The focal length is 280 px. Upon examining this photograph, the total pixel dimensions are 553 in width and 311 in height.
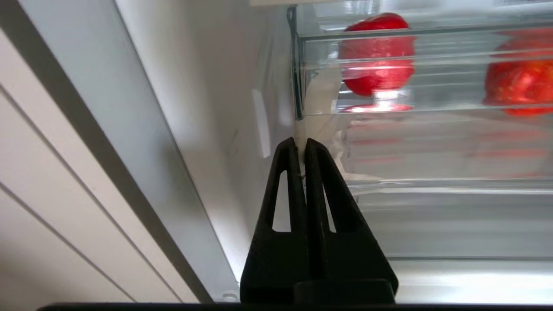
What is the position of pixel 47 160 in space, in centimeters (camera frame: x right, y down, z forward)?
(-12.4, 0.3, 15.0)

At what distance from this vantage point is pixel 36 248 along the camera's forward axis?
8.46 inches

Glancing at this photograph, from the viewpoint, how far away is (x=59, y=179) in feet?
0.528

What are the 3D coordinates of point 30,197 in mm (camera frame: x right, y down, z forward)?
(-152, 26, 171)

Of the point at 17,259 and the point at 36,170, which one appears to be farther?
the point at 17,259

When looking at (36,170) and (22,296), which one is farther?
(22,296)

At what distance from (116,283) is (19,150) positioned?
0.162 m

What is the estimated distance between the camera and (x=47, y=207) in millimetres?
179

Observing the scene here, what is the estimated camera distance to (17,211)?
181 millimetres

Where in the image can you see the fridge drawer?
(432, 143)

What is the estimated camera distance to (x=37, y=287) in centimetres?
26.7

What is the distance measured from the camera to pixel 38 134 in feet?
0.455

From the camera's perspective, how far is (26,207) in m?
0.178

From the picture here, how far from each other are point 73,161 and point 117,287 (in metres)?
0.170

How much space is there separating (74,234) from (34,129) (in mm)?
98

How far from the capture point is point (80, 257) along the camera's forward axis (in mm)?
224

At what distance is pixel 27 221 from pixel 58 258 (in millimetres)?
53
